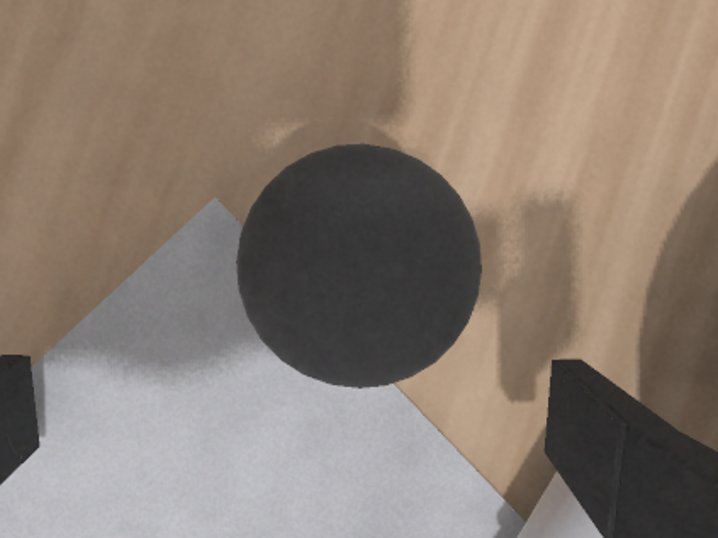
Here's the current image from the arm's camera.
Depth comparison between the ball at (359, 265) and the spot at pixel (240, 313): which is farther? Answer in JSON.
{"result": "spot at pixel (240, 313)"}
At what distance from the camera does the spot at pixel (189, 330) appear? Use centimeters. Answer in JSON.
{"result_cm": 11.1}
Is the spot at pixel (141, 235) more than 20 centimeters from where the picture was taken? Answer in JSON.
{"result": false}
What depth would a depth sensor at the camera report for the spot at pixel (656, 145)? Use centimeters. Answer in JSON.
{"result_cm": 12.7}
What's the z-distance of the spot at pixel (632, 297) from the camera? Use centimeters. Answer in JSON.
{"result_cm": 12.7}
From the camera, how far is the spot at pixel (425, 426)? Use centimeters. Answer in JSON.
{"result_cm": 12.0}
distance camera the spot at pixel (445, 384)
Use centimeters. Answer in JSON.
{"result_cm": 12.2}
